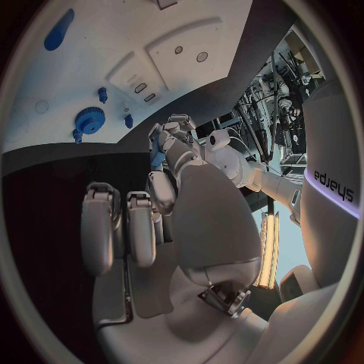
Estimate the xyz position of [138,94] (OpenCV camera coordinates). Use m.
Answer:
(-0.080, -0.136, 0.161)

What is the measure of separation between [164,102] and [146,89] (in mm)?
87

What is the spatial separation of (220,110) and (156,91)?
42.0 cm

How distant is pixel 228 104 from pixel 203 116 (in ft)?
0.45

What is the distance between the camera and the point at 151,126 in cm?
34.8

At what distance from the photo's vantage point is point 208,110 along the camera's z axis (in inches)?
16.58

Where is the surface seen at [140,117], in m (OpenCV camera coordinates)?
(-0.110, -0.145, 0.251)

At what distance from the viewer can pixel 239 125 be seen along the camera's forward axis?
118.4 cm

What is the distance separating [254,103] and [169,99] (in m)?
0.65

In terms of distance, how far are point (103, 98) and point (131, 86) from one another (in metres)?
0.05

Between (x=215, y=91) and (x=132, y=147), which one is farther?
(x=132, y=147)

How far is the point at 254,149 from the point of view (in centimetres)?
119.8

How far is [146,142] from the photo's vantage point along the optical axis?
1.614 ft

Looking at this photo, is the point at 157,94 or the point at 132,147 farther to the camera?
the point at 132,147

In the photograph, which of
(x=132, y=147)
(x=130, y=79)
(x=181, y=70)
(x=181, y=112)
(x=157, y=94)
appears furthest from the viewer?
(x=132, y=147)

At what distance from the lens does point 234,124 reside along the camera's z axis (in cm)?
125.7

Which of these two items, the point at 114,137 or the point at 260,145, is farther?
the point at 260,145

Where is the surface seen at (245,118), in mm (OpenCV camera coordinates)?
(414, -320, 517)

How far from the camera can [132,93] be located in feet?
0.50

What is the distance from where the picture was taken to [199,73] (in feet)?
0.56

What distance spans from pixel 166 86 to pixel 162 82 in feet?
0.05

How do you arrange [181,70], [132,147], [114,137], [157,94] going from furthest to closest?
[132,147] > [114,137] > [157,94] > [181,70]

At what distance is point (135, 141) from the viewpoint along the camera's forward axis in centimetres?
40.6
